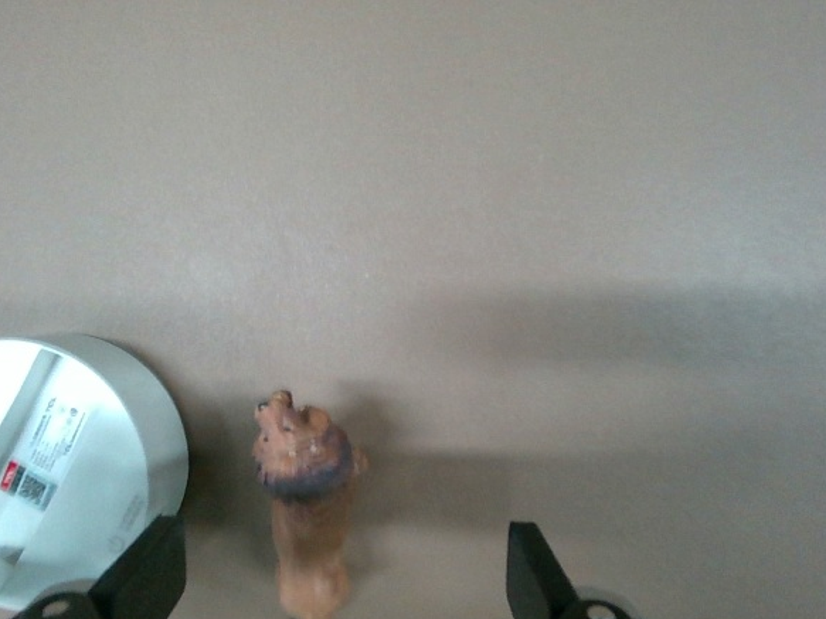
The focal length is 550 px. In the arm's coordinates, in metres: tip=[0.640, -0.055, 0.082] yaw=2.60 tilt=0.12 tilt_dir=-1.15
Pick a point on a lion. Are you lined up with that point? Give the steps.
Lion: at (305, 521)
Spot straight below the gripper: (377, 478)
Gap right in the picture ≈ -0.019 m
Gap up in the picture ≈ 0.002 m
Picture right, in the arm's axes = (cos(yaw), sin(yaw)) = (cos(2.60), sin(2.60)) = (-0.857, 0.516)
Picture up, in the arm's axes = (-sin(yaw), cos(yaw)) = (-0.516, -0.857)
Move = gap right × picture right + gap up × picture up = -0.019 × (-0.857, 0.516) + 0.002 × (-0.516, -0.857) = (0.015, -0.012) m
Goal = tip + move = (0.640, -0.055) + (0.015, -0.012) = (0.655, -0.067) m
Distance to move = √(0.015² + (-0.012)²) = 0.019 m
Lined up (within 0.02 m)? 0.019 < 0.02, so yes
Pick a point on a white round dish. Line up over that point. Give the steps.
White round dish: at (138, 411)
Spot straight below the gripper: (377, 478)
Gap right in the picture ≈ -0.096 m
Gap up in the picture ≈ 0.036 m
Picture right, in the arm's axes = (cos(yaw), sin(yaw)) = (cos(2.60), sin(2.60)) = (-0.857, 0.516)
Picture up, in the arm's axes = (-sin(yaw), cos(yaw)) = (-0.516, -0.857)
Move = gap right × picture right + gap up × picture up = -0.096 × (-0.857, 0.516) + 0.036 × (-0.516, -0.857) = (0.064, -0.080) m
Goal = tip + move = (0.640, -0.055) + (0.064, -0.080) = (0.704, -0.135) m
Distance to move = √(0.064² + (-0.080)²) = 0.102 m
Lined up already (within 0.02 m)? 0.102 ≥ 0.02, so no
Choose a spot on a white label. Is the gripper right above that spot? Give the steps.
White label: at (47, 451)
Spot straight below the gripper: (377, 478)
Gap right in the picture ≈ -0.137 m
Gap up in the picture ≈ 0.019 m
Picture right, in the arm's axes = (cos(yaw), sin(yaw)) = (cos(2.60), sin(2.60)) = (-0.857, 0.516)
Picture up, in the arm's axes = (-sin(yaw), cos(yaw)) = (-0.516, -0.857)
Move = gap right × picture right + gap up × picture up = -0.137 × (-0.857, 0.516) + 0.019 × (-0.516, -0.857) = (0.108, -0.087) m
Goal = tip + move = (0.640, -0.055) + (0.108, -0.087) = (0.748, -0.142) m
Distance to move = √(0.108² + (-0.087)²) = 0.139 m
Lined up (within 0.02 m)? 0.139 ≥ 0.02, so no
